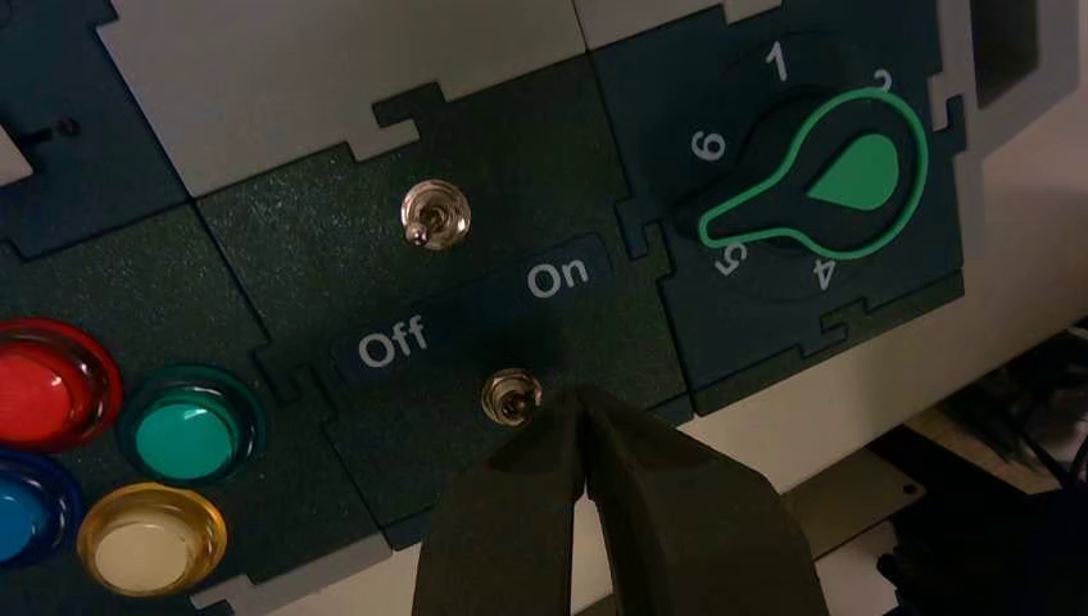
<question>Mirror this picture across its horizontal midline: is the green knob @ (821,193) now left or right of centre?</question>
<answer>right</answer>
<question>Would nudging the camera rightward bring the green knob @ (821,193) closer to the middle of the view?</question>
<answer>yes</answer>
<question>Suppose the wrist-camera picture is spun 180 degrees. Of the bottom switch @ (511,397) or the green knob @ (821,193), which ends up closer to the image's top?</question>
<answer>the bottom switch</answer>
